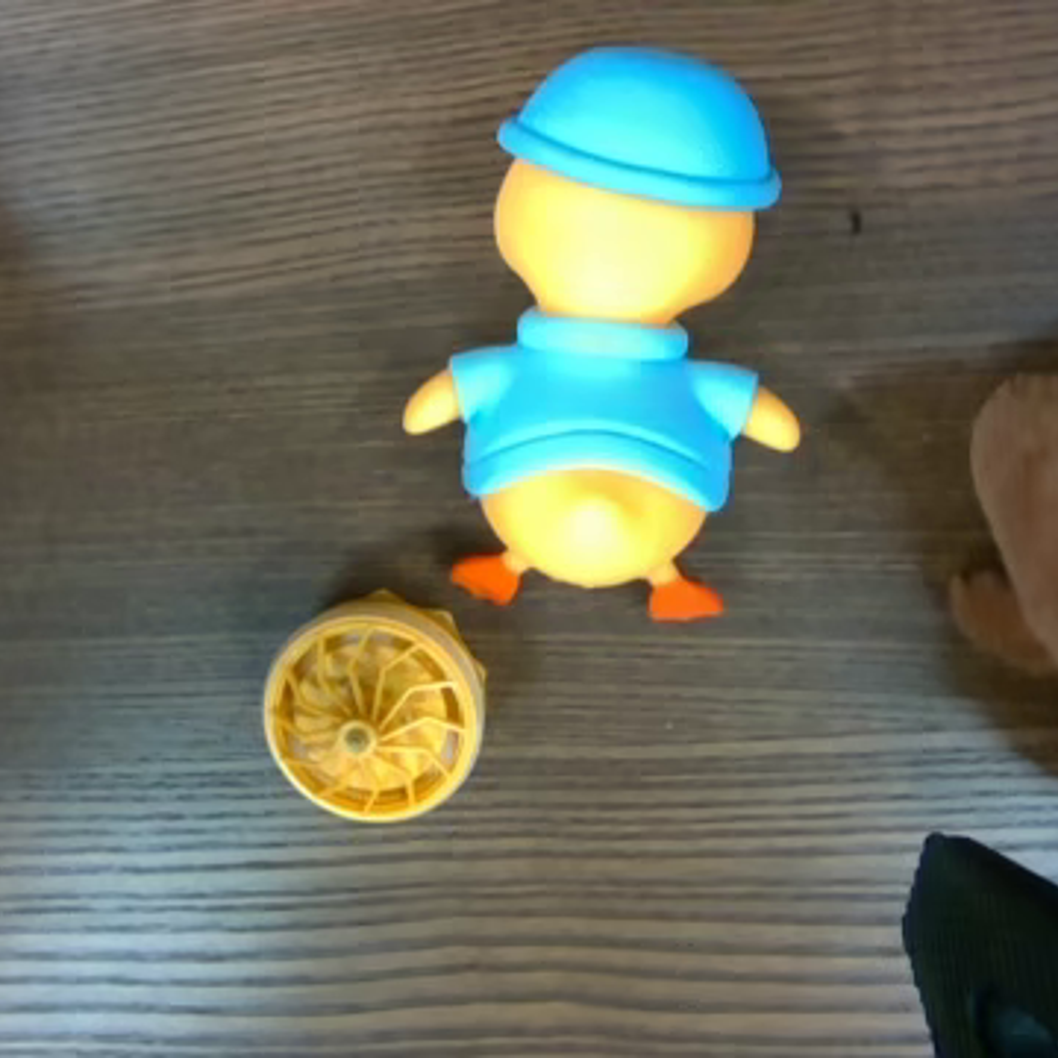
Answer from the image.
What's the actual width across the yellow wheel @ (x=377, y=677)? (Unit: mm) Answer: ~51 mm
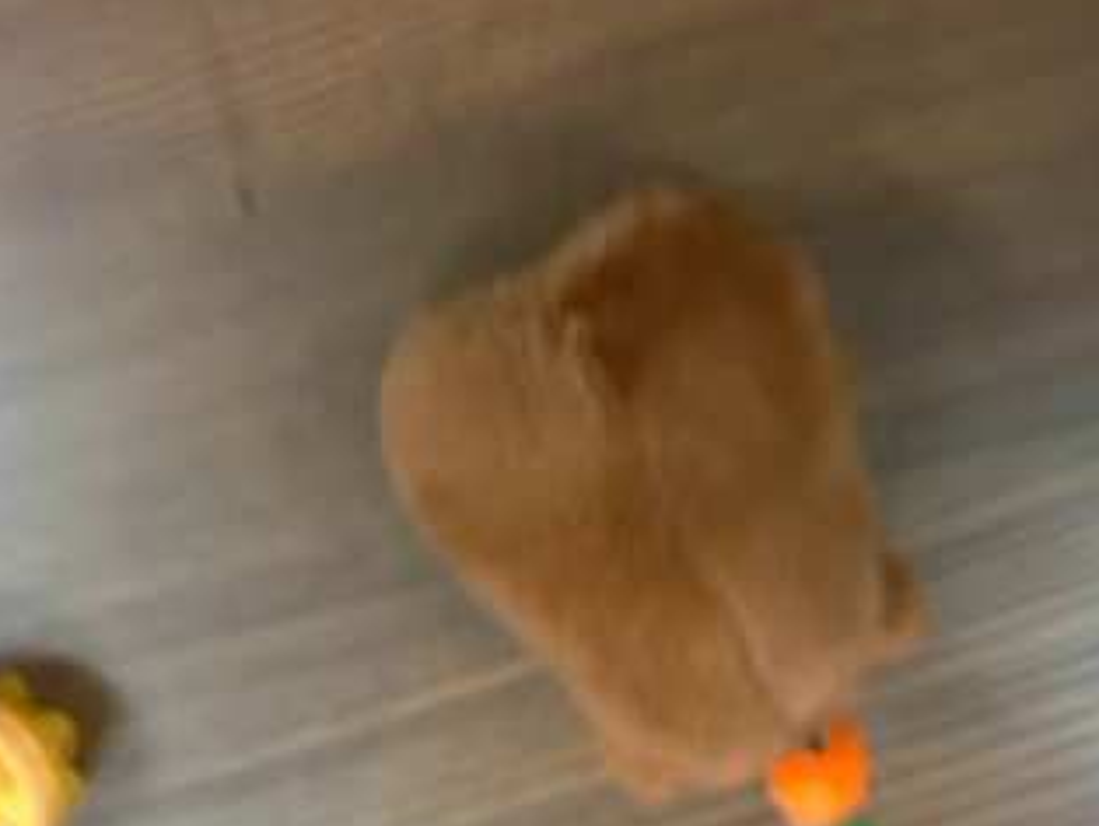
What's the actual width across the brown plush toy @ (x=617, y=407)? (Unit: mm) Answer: ~75 mm
